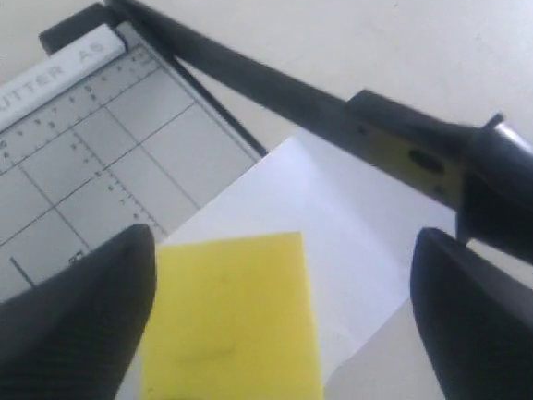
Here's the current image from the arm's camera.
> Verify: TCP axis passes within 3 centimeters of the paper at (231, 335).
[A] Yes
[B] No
B
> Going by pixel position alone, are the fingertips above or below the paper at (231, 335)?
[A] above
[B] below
A
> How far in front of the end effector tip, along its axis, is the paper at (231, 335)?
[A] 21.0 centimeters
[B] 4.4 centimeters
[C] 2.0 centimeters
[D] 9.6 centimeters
C
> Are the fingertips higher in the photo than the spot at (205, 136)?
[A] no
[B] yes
A
